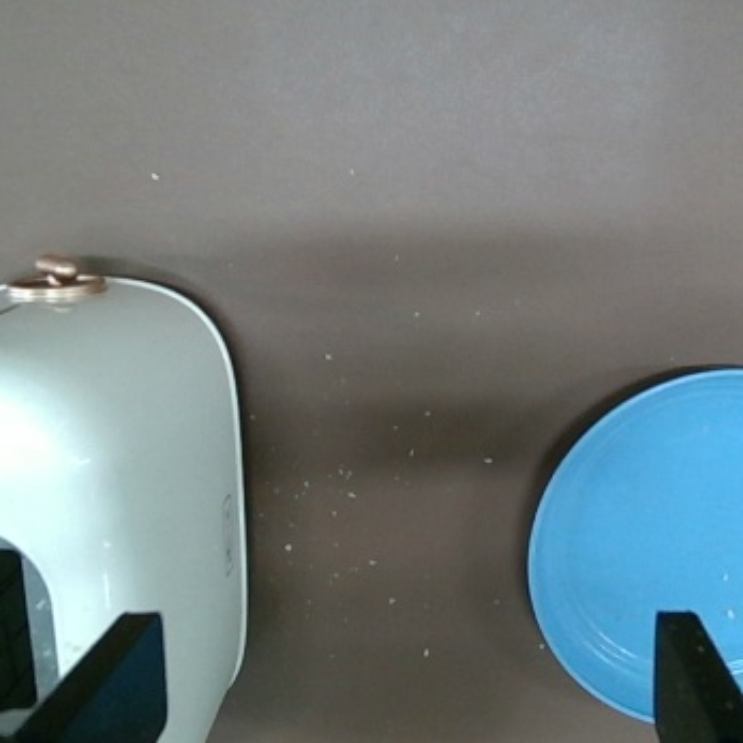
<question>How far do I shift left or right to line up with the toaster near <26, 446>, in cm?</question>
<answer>left: 12.5 centimeters</answer>
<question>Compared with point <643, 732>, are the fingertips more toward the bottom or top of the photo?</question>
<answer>top</answer>
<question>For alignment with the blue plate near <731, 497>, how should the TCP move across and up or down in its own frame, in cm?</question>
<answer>right: 14.9 centimeters; down: 5.6 centimeters</answer>
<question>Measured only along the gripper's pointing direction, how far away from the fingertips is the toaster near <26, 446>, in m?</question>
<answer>0.092 meters</answer>
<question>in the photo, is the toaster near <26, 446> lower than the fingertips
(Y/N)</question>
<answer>N</answer>
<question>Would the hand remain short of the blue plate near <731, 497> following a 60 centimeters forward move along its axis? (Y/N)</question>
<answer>N</answer>
